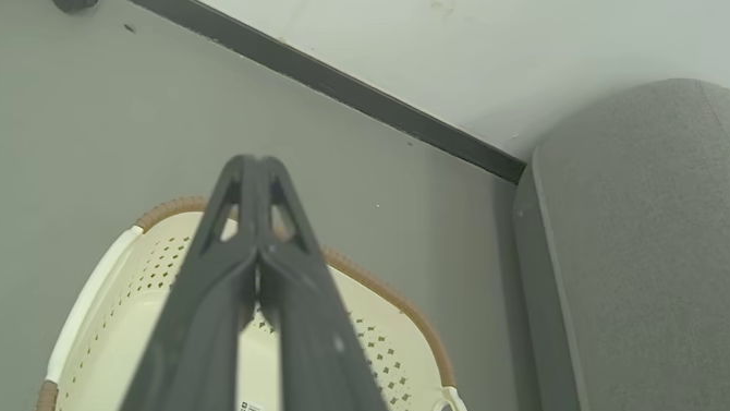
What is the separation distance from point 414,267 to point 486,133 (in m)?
0.27

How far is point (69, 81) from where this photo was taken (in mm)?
577

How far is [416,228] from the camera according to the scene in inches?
31.58

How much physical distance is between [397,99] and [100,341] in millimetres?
556

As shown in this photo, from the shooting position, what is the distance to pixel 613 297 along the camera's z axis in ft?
2.09

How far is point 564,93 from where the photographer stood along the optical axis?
0.81 m

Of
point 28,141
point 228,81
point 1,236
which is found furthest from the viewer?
point 228,81

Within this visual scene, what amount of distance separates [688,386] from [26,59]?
761mm

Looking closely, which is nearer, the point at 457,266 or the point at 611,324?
the point at 611,324

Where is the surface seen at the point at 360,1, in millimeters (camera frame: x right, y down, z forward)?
(-4, -272, 700)

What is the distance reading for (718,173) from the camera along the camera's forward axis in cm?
61.7

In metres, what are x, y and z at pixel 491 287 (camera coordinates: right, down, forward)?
(0.177, 0.115, 0.821)

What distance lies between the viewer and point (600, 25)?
0.72 metres

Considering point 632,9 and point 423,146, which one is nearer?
point 632,9

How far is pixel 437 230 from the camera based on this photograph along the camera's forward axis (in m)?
0.82

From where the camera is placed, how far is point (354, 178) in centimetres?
78.0

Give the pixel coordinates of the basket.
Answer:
(129, 349)

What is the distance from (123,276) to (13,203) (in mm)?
168
